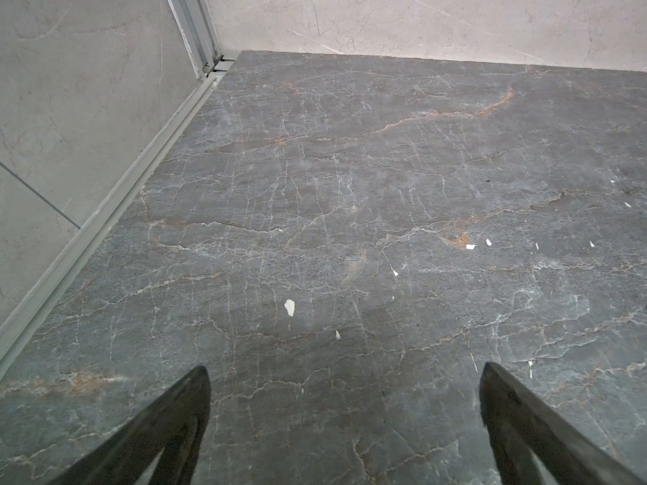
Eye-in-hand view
Query: Would the surface at (540, 304) be farther from the viewpoint than the aluminium rail located at (83, 243)?
Result: no
Query: Which of these two is further from the camera: the surface at (279, 84), the surface at (109, 132)?
Result: surface at (279, 84)
Query: How far is it from the aluminium rail located at (83, 243) over to the surface at (279, 84), in inches? Digits only.
Result: 9.9
Query: Is it the surface at (379, 32) or the surface at (476, 141) that's farther from the camera?
Result: surface at (379, 32)
Query: Please report the distance between the lens and the surface at (28, 166). (Unit: inches) Digits only.
Result: 9.0
Query: So how far away from us is the surface at (521, 389) in this picture, in inches? Digits only.
Result: 2.9
